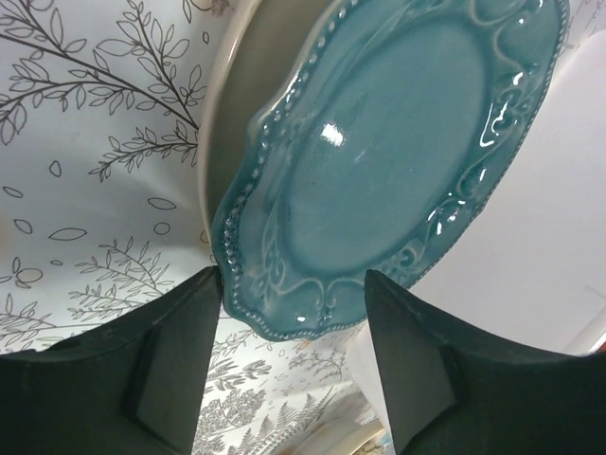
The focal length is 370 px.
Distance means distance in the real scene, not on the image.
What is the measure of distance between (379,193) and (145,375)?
14.2 centimetres

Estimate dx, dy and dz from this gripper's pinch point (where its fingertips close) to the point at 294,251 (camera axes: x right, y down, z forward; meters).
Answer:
(0.001, -0.009, 0.021)

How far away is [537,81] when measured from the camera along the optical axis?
19.0 cm

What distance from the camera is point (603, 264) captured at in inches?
8.41

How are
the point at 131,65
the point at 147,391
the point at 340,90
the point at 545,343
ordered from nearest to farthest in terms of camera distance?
1. the point at 147,391
2. the point at 131,65
3. the point at 340,90
4. the point at 545,343

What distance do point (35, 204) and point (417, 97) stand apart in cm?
14.9

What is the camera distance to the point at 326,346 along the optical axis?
0.31 metres

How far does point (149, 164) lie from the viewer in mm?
125

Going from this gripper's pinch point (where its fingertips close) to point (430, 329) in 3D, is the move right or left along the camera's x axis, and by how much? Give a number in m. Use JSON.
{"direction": "right", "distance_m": 0.033}

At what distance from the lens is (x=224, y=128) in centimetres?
11.6

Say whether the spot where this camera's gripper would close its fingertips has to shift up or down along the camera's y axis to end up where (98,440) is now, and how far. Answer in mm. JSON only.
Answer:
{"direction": "down", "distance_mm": 19}

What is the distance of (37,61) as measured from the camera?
0.09m

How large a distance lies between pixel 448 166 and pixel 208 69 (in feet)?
0.49

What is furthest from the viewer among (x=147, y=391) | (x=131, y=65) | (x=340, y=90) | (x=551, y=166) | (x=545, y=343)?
(x=551, y=166)

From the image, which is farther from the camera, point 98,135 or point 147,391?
point 98,135

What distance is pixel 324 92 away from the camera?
0.380ft

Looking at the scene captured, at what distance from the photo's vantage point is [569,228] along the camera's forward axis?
0.23 metres

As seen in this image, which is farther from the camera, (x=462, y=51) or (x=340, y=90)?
(x=462, y=51)

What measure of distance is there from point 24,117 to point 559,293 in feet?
0.91

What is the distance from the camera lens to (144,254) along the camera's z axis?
5.71 inches

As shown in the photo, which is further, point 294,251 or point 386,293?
point 294,251

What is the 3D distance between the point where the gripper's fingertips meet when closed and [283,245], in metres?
0.02

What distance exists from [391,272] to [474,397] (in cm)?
17.9

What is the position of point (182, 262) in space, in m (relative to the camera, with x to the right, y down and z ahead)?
(-0.049, 0.013, 0.159)

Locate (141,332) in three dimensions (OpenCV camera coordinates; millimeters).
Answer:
(-34, 22, 82)

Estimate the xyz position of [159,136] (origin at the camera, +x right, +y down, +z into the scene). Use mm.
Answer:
(-45, -31, 122)
